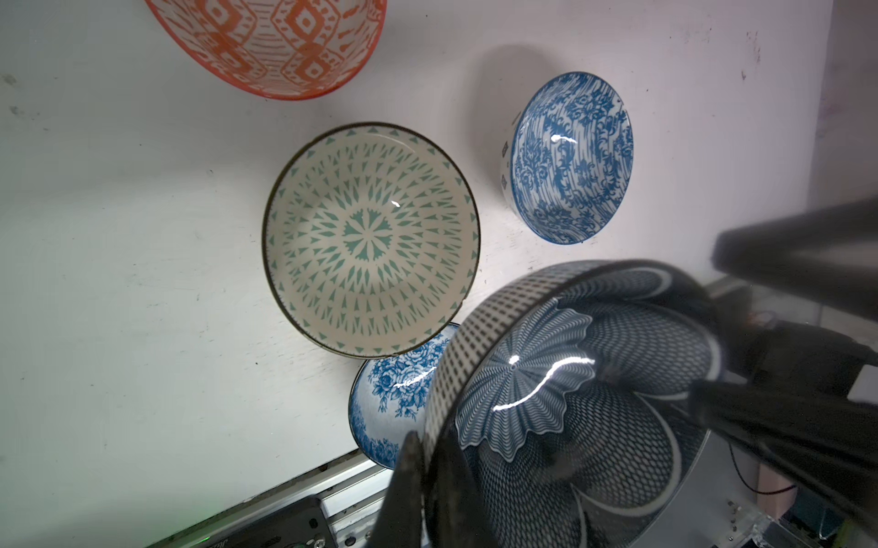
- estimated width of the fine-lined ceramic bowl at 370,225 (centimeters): 11.3
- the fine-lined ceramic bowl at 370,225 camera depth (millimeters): 207
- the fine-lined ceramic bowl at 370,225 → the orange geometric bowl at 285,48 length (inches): 4.6
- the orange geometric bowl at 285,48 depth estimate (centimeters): 19.7
